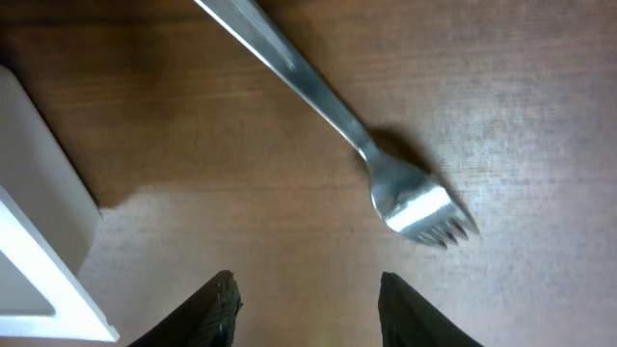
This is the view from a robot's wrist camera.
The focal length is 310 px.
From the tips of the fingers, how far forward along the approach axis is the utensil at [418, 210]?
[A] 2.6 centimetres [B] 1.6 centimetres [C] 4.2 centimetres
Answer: [C]
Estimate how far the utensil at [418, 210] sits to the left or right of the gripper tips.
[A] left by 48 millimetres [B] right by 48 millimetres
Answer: [B]
